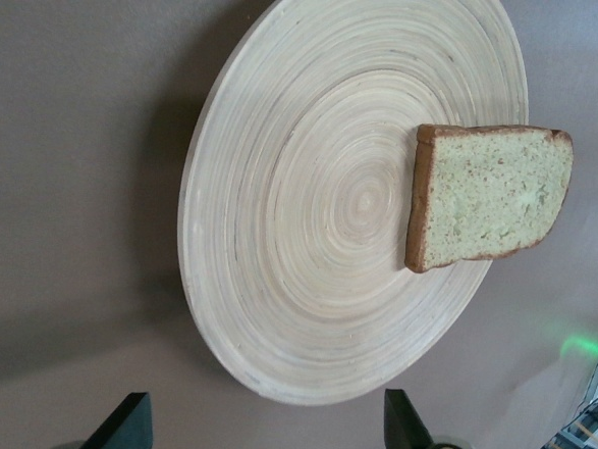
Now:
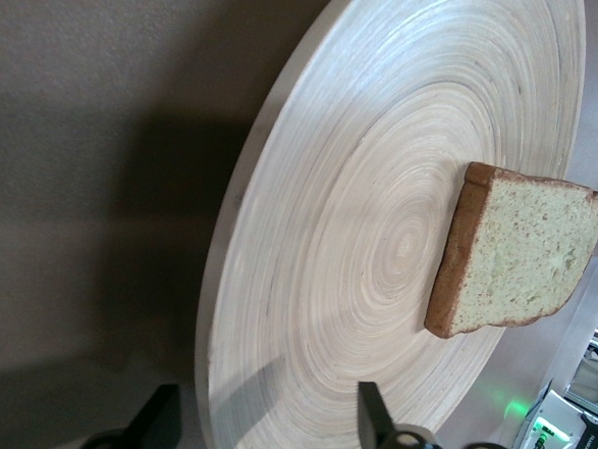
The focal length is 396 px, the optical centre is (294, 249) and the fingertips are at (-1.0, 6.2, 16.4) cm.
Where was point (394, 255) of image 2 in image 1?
[356, 210]
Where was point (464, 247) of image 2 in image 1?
[422, 196]
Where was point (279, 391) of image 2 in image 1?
[262, 312]
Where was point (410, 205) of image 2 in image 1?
[361, 170]
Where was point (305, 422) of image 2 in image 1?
[291, 336]
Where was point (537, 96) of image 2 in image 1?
[472, 59]
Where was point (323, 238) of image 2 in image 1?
[278, 205]
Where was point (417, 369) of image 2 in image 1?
[404, 300]
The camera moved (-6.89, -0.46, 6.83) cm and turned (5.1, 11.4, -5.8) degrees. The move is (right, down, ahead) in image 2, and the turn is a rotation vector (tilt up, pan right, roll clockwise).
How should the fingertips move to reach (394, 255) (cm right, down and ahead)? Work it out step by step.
In image 1: (356, 210)
Lens distortion: small
With the camera's turn undone = (356, 210) rotated by (-5.1, -11.4, 5.8) degrees = (278, 248)
Shift in x = 278 − 394 = -116 px
Pixels from centre = 278 − 294 = -16 px
Depth = (focal length × move right − pixels from centre × move ahead) / shift = (396 × (-6.89) − (-16) × 6.83) / (-116) = (-2728.44 − (-109.28)) / (-116) = -2619.16 / (-116) = 22.6 cm
Right of the camera = (x − centre x) × depth / focal length = (394 − 294) × 22.6 / 396 = 5.7 cm
Down from the camera = (y − centre y) × depth / focal length = (255 − 249) × 22.6 / 396 = 0.3 cm
From the fingertips = (right, down, depth) − fingertips = (5.7, 0.3, 22.6) − (-1.0, 6.2, 16.4) = (6.7, -5.9, 6.2) cm
Between the fingers? no
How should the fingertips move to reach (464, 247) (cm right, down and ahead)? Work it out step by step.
In image 1: (422, 196)
Lens distortion: small
With the camera's turn undone = (422, 196) rotated by (-5.1, -11.4, 5.8) degrees = (341, 242)
Shift in x = 341 − 464 = -123 px
Pixels from centre = 341 − 294 = 47 px
Depth = (focal length × move right − pixels from centre × move ahead) / shift = (396 × (-6.89) − 47 × 6.83) / (-123) = (-2728.44 − 321.01) / (-123) = -3049.45 / (-123) = 24.8 cm
Right of the camera = (x − centre x) × depth / focal length = (464 − 294) × 24.8 / 396 = 10.6 cm
Down from the camera = (y − centre y) × depth / focal length = (247 − 249) × 24.8 / 396 = -0.1 cm
From the fingertips = (right, down, depth) − fingertips = (10.6, -0.1, 24.8) − (-1.0, 6.2, 16.4) = (11.6, -6.3, 8.4) cm
Between the fingers? no
